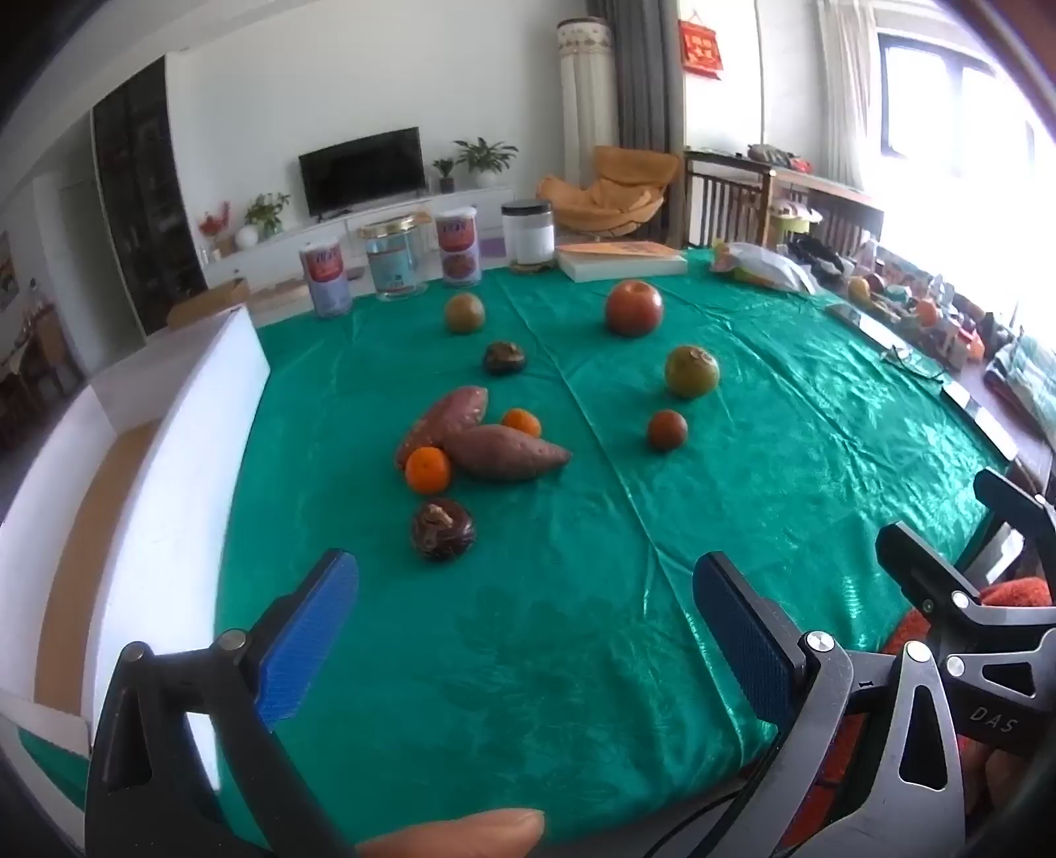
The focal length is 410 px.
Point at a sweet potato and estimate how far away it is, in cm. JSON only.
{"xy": [493, 451], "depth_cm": 27.1}
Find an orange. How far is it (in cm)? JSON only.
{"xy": [427, 472], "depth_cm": 27.4}
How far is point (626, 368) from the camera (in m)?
0.40
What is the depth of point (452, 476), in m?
0.28
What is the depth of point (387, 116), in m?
2.05
